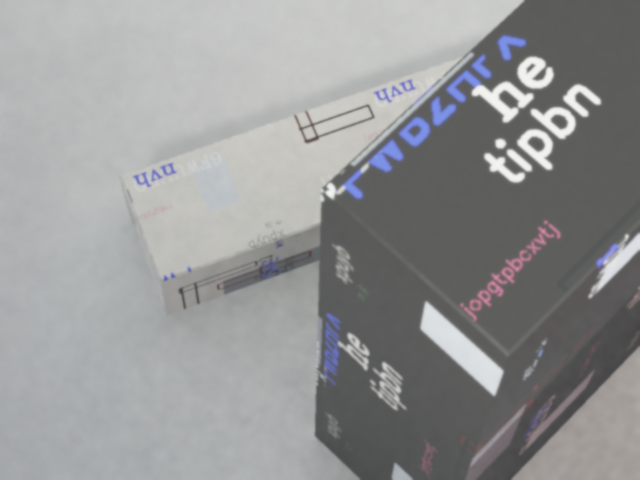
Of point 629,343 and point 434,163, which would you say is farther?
point 629,343

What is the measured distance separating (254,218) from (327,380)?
3.63 inches

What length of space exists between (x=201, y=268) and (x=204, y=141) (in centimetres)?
7.8

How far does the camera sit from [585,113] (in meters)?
0.45

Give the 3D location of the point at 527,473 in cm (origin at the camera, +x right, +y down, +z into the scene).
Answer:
(7.7, 8.7, 64.7)

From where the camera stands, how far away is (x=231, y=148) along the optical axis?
655 mm

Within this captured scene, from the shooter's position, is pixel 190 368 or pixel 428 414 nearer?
pixel 428 414

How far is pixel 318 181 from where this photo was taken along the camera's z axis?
0.65 meters

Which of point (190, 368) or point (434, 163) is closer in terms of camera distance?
point (434, 163)

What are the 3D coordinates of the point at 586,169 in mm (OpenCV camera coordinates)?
(68, -18, 441)

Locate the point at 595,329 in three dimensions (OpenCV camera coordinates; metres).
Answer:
(0.083, 0.027, 0.519)

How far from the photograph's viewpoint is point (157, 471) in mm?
646

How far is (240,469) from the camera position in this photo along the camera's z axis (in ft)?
2.12

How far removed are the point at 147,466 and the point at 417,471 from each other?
0.403ft

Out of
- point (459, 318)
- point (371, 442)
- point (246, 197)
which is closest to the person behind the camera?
point (459, 318)

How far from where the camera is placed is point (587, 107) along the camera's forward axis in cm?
44.8

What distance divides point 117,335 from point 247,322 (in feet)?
0.17

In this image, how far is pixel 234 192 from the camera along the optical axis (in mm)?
648

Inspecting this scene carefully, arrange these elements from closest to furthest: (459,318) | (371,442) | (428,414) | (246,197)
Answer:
1. (459,318)
2. (428,414)
3. (371,442)
4. (246,197)

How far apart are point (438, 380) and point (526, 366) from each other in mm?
30

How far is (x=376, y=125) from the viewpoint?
65.9cm

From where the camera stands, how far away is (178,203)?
64.6cm

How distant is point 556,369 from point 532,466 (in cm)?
14.1
